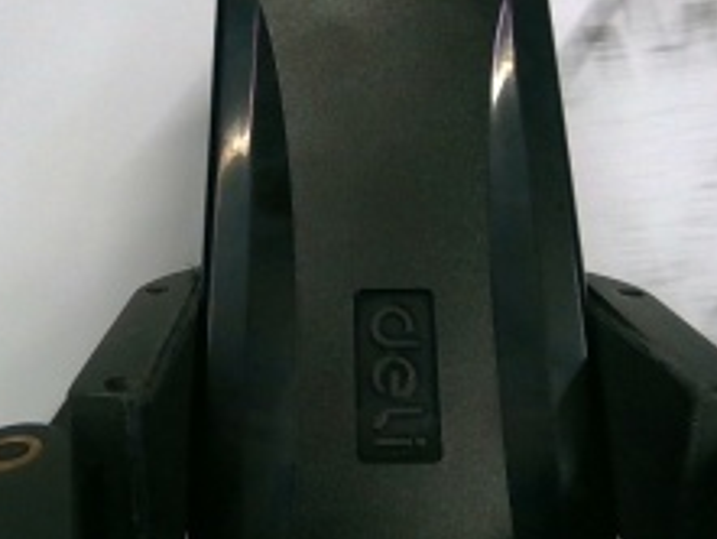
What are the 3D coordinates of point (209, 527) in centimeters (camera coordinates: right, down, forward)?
(-1.6, 2.8, 7.4)

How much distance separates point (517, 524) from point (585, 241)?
2.53 inches

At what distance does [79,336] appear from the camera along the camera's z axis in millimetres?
129

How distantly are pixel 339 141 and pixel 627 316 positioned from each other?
0.131 feet

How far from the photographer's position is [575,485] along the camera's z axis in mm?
76

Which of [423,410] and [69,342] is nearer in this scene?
[423,410]

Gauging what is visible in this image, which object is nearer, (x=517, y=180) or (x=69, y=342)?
(x=517, y=180)

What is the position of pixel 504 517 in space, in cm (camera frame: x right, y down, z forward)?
(1.5, 2.6, 7.5)

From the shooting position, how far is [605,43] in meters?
0.138

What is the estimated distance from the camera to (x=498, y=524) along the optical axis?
2.92 inches

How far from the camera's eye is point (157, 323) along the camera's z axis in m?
0.080

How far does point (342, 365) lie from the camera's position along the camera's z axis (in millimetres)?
79

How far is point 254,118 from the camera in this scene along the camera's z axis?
0.289ft

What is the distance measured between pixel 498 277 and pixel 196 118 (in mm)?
84

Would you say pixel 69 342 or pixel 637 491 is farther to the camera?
pixel 69 342

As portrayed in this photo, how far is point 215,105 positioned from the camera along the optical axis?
0.090 meters

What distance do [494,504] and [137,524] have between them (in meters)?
0.037

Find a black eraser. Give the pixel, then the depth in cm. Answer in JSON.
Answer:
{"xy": [390, 293], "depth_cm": 8.2}
